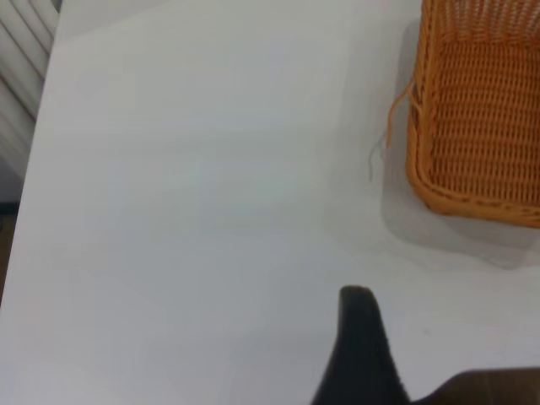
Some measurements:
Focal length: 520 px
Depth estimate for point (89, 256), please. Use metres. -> Around 0.532 m
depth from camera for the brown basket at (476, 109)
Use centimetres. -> Around 58.1 cm
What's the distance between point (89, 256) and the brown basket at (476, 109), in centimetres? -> Around 44.6 cm
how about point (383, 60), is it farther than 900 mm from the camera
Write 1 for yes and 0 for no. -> 0
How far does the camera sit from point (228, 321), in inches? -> Around 19.7 in
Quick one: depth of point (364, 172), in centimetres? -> Around 56.7 cm
